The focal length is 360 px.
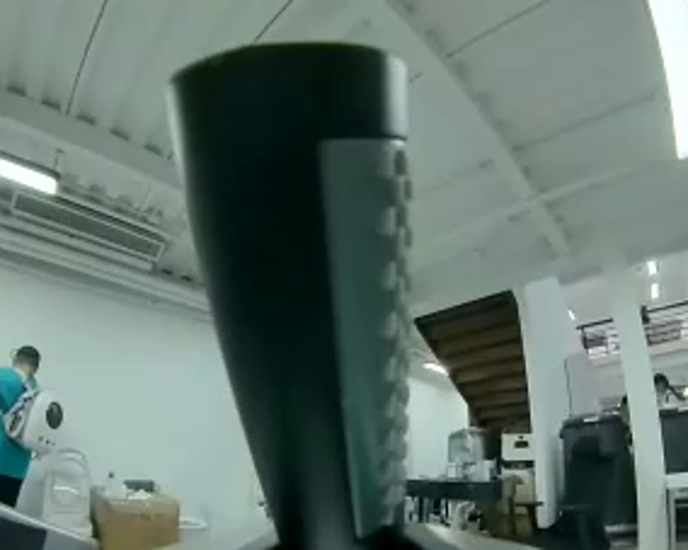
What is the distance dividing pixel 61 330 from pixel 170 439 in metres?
1.482

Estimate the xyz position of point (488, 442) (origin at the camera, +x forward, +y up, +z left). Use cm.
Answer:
(405.0, -203.5, -181.6)

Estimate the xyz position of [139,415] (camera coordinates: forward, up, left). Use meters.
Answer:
(3.080, -1.282, 1.989)

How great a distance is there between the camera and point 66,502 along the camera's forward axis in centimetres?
213.6

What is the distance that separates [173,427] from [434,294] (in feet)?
10.135

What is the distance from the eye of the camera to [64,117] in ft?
6.529

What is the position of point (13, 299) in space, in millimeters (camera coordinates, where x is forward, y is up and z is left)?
(2642, -83, 2932)

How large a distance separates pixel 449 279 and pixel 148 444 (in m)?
3.497

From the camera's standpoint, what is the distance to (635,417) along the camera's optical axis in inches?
83.64

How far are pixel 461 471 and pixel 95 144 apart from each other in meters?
3.966

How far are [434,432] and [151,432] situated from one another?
4.807 meters

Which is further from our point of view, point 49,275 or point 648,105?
point 49,275

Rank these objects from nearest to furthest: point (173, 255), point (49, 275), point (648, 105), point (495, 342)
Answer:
point (648, 105) < point (49, 275) < point (173, 255) < point (495, 342)

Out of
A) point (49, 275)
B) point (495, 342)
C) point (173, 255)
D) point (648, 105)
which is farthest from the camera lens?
point (495, 342)

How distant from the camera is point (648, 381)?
2.172 metres

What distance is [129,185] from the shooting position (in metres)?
2.668

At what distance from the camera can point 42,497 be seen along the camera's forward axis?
2144mm

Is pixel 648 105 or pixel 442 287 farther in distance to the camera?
pixel 442 287

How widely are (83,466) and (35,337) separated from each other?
122.0 centimetres

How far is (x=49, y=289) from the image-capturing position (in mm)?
2911

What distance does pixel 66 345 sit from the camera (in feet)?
9.359

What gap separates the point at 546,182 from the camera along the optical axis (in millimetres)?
2598

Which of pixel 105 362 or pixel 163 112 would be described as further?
pixel 105 362
